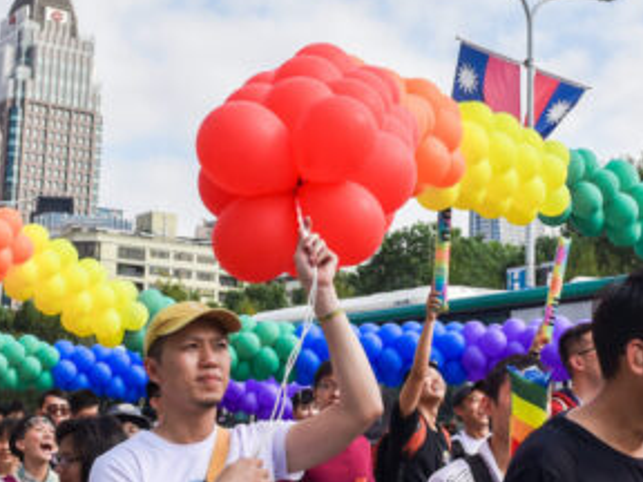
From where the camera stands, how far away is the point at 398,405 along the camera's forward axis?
6.73 m

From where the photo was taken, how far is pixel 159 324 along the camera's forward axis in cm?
343

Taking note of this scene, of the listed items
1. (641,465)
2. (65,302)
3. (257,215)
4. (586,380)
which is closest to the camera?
(641,465)

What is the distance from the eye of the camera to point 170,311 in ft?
11.3

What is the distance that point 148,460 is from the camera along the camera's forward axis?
10.8 ft

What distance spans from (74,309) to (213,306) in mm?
10139

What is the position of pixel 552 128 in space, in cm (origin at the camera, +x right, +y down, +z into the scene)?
(291, -142, 1500)

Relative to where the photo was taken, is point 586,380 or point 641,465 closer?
point 641,465

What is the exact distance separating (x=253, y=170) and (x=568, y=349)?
1694 millimetres

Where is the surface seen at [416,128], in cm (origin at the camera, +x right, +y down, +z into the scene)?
(60, -71, 753)

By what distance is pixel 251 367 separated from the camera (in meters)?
15.6

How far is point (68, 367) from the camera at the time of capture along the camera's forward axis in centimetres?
1683

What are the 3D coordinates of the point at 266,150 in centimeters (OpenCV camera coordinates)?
(-24, -42, 557)

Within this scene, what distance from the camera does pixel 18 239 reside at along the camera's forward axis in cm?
1271

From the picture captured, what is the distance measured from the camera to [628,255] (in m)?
39.1

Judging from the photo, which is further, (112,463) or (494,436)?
(494,436)

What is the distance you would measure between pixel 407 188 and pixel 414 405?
1175 millimetres

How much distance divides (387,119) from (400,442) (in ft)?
6.34

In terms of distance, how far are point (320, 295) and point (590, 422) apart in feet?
3.37

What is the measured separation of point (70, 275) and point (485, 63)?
5.07m

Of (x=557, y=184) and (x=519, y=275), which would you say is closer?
(x=557, y=184)

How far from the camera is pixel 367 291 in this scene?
186ft

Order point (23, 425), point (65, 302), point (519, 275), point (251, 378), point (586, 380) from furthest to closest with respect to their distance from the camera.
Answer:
point (519, 275)
point (251, 378)
point (65, 302)
point (23, 425)
point (586, 380)
